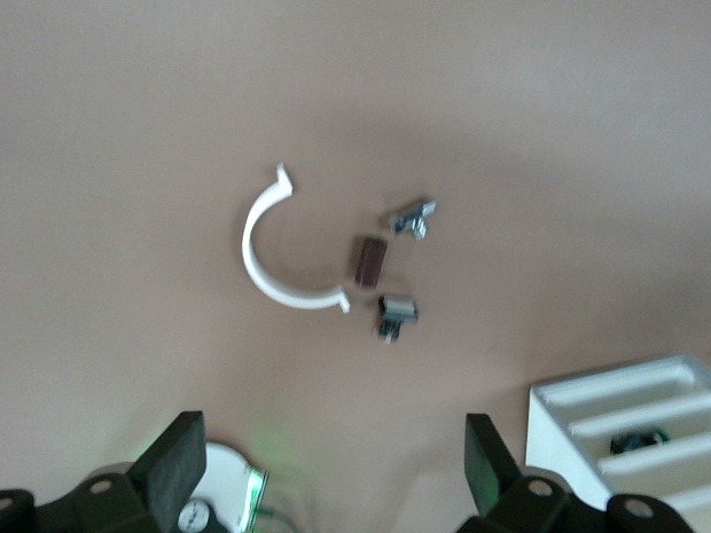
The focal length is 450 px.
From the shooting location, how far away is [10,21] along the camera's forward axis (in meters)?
0.415

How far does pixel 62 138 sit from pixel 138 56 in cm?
11.8

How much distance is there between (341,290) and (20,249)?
375mm

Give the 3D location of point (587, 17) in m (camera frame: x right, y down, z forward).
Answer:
(0.255, -0.273, 0.481)

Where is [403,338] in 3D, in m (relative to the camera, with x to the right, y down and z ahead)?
(0.069, 0.104, 0.641)

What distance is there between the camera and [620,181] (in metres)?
0.577

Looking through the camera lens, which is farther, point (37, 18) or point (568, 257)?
point (568, 257)

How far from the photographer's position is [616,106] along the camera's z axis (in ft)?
1.741

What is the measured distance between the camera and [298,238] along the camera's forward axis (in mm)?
550

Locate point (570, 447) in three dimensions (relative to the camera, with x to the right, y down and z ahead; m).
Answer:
(0.297, 0.251, 0.603)

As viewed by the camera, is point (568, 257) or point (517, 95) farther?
point (568, 257)

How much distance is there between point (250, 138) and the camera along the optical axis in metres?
0.489

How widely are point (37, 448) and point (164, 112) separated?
0.523 m

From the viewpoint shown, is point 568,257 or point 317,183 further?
point 568,257

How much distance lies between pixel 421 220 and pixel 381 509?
22.34 inches

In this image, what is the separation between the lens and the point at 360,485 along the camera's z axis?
768 millimetres

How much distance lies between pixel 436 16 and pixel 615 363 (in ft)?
2.002

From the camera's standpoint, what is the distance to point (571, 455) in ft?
1.977

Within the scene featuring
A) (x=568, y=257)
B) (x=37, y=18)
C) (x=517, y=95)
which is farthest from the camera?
(x=568, y=257)

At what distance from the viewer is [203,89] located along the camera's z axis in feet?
1.514

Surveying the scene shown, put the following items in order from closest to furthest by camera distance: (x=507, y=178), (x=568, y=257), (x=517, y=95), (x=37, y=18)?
(x=37, y=18)
(x=517, y=95)
(x=507, y=178)
(x=568, y=257)

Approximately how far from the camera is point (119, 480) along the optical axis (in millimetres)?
108

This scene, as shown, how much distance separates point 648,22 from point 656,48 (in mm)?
33
